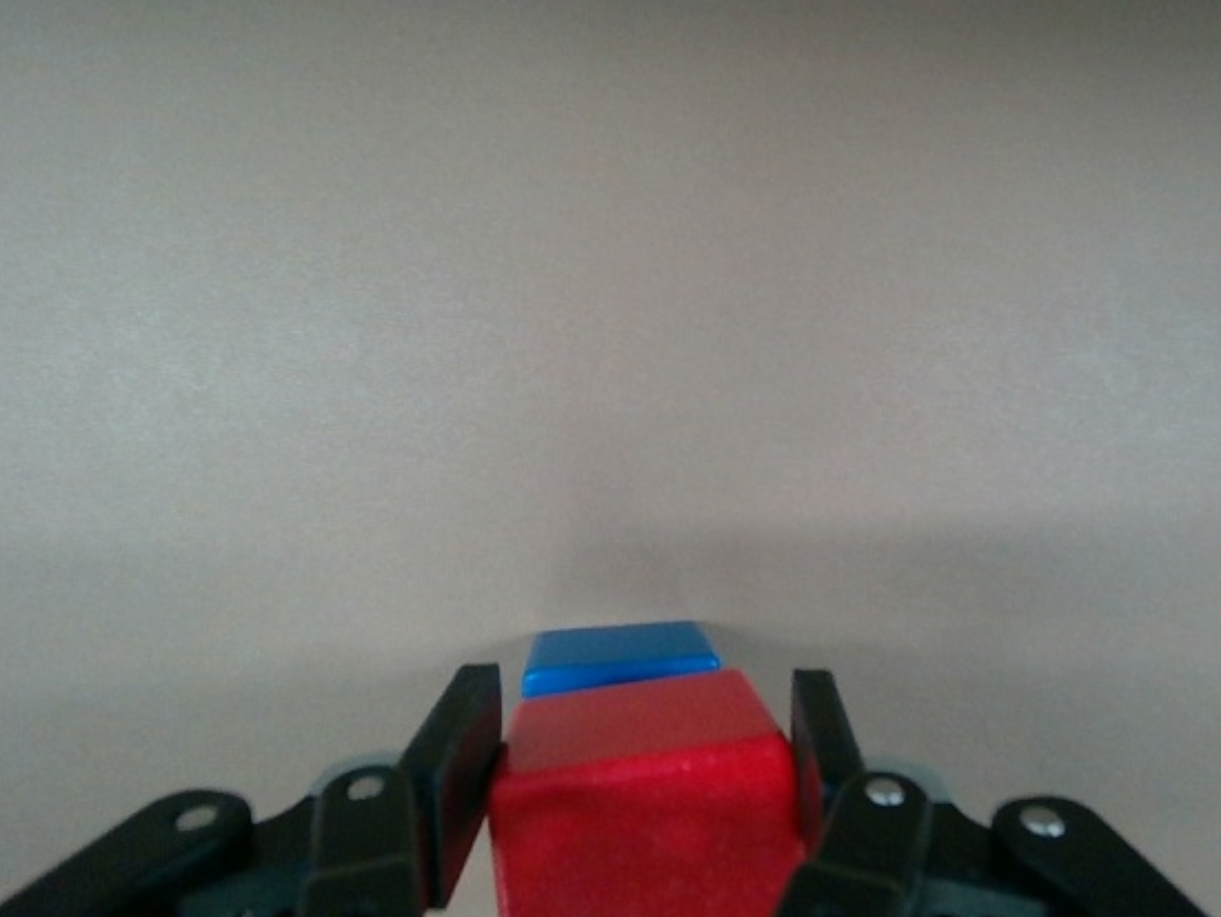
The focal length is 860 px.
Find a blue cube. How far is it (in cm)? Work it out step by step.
Position in the image: (573, 660)
Edges: (526, 665), (709, 645)
Size in pixels = √((709 − 526)² + (665 − 645)²) = 184 px
Physical size ≈ 4.8 cm
Distance from the camera = focal length × physical size / size in pixels = 860 × 4.8 / 184 = 22.4 cm
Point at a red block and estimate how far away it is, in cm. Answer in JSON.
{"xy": [642, 811], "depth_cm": 13.9}
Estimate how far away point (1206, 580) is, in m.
0.281
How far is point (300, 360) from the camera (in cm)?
25.0
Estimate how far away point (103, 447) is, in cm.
24.2
